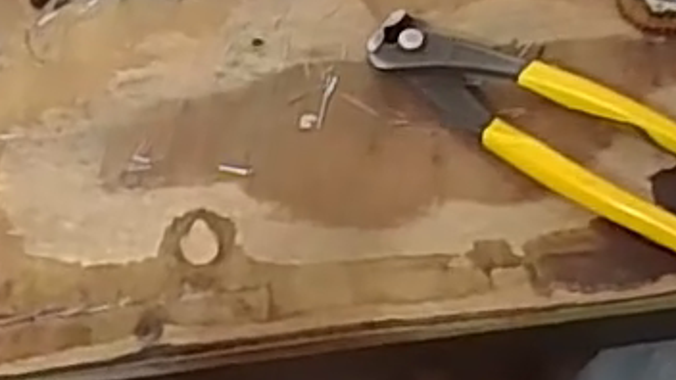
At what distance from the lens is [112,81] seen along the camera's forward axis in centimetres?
44.6

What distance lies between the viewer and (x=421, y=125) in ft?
1.389

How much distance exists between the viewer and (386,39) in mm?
427

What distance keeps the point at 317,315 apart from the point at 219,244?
4.6 centimetres

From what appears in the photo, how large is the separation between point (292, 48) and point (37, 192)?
0.367 feet

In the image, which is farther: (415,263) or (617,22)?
(617,22)

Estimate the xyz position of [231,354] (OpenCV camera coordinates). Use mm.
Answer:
(-37, 57, 391)

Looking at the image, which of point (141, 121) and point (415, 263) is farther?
point (141, 121)

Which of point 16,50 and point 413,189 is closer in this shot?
point 413,189

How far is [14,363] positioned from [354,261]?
0.395ft

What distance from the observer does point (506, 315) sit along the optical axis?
383mm

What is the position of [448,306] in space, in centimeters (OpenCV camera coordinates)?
(3.9, 4.1, 38.6)

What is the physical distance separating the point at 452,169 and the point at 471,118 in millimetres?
23

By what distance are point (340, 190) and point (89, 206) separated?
93 millimetres

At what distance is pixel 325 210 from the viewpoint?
411 millimetres

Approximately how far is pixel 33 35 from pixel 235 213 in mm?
120

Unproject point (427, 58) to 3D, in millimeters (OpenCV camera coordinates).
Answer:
(34, -51, 422)

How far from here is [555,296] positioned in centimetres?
38.2

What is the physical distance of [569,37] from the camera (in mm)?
437

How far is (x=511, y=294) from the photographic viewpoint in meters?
0.385

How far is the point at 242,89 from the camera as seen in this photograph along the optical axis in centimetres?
43.9
